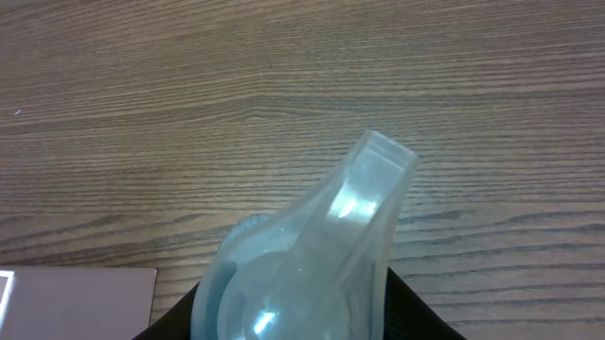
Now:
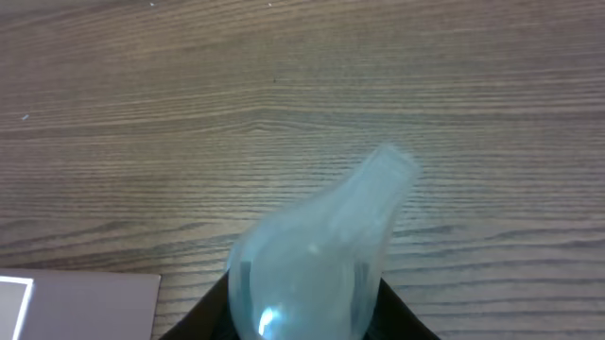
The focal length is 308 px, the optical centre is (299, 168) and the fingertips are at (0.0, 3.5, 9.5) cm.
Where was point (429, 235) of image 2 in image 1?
[436, 221]
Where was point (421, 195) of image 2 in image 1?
[426, 179]
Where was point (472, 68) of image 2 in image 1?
[478, 46]
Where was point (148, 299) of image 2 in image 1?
[144, 295]
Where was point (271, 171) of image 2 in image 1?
[269, 159]
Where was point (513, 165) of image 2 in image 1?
[524, 146]
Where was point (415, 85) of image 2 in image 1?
[418, 65]
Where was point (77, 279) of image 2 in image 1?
[64, 272]
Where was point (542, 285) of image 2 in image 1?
[557, 271]
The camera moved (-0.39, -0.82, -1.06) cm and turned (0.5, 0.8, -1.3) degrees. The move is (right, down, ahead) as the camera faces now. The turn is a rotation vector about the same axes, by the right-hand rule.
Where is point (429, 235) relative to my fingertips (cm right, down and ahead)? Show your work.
Same point in image 1: (436, 221)
Lens distortion: small
Without the rotation = (436, 221) rotated by (-0.5, -0.8, 1.3) degrees = (430, 226)
Disparity in y = 226 - 235 = -9 px, too small to triangulate
Depth ≈ 22.1 cm
Right of the camera = (x - centre x) * depth / focal length = (429 - 299) * 22.1 / 308 = 9.3 cm
Down from the camera = (y - centre y) * depth / focal length = (235 - 168) * 22.1 / 308 = 4.8 cm
Offset = (right, down, depth) - fingertips = (9.3, 4.8, 22.1) - (0.0, 3.5, 9.5) = (9.3, 1.3, 12.6) cm
Is that point where the fingertips would close? no
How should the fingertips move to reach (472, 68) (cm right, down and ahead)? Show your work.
Same point in image 1: (478, 46)
Lens distortion: small
Without the rotation = (478, 46) rotated by (-0.5, -0.8, 1.3) degrees = (474, 54)
Disparity in y = 54 - 68 = -14 px
Pixels from centre = 54 - 168 = -114 px
Depth = (focal length * move down - pixels from centre * move ahead) / disparity = (308 * (-0.82) - (-114) * (-1.06)) / (-14) = (-252.56 - 120.84) / (-14) = -373.4 / (-14) = 26.7 cm
Right of the camera ≈ 15.1 cm
Down from the camera ≈ -8.8 cm
Offset = (right, down, depth) - fingertips = (15.1, -8.8, 26.7) - (0.0, 3.5, 9.5) = (15.1, -12.3, 17.2) cm
Is that point where the fingertips would close? no
